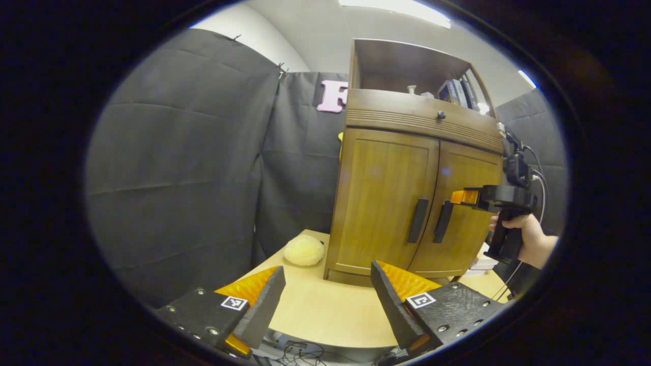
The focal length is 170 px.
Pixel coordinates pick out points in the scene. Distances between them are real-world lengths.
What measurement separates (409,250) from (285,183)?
86.8cm

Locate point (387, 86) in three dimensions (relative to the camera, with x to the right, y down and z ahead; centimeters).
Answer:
(35.1, -64.1, 70.5)

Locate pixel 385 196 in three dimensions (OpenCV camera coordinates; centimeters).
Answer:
(18.1, 3.7, 46.4)

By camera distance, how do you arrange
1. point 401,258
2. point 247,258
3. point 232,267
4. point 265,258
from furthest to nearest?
point 265,258 > point 247,258 > point 232,267 > point 401,258

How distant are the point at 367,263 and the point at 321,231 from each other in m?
0.607

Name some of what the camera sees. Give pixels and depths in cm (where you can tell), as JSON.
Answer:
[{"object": "drawer knob", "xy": [441, 115], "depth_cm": 35.9}, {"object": "table", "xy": [325, 310]}, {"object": "yellow fluffy ball", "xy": [304, 250], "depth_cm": 64.9}, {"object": "wooden shoe cabinet", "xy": [387, 203], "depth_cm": 46.5}]

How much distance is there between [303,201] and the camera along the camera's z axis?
1.074 meters

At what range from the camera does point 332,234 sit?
0.523 m

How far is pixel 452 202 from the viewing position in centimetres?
37.4

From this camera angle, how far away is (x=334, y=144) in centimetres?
101.3

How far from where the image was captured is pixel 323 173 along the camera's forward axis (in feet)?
3.405

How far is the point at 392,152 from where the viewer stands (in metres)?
0.442

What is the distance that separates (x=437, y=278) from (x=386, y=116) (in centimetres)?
78.9

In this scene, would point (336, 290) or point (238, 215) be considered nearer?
point (336, 290)

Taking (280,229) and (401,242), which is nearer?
(401,242)

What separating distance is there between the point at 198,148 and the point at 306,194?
0.742m

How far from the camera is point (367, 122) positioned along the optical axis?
17.61 inches

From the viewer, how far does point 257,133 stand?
924mm
